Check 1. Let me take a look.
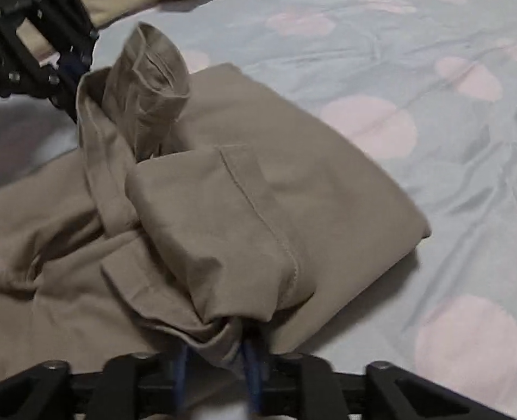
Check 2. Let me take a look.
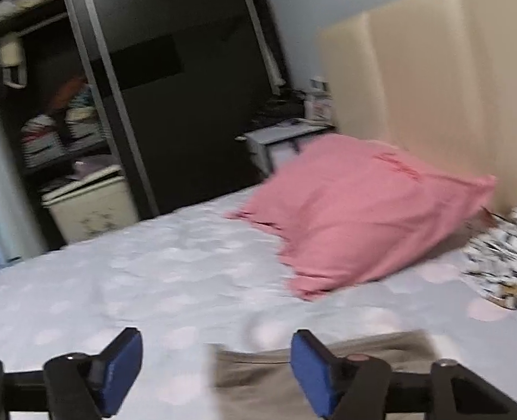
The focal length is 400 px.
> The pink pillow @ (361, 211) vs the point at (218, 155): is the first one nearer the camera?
Yes
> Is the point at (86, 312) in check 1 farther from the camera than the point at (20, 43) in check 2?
No
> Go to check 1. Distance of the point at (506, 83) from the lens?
350 millimetres
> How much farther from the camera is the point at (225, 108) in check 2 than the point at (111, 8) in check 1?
1857 millimetres
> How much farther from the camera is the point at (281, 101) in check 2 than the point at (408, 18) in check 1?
1634 millimetres
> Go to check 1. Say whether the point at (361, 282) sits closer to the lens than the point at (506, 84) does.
Yes
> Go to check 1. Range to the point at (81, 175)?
226 millimetres
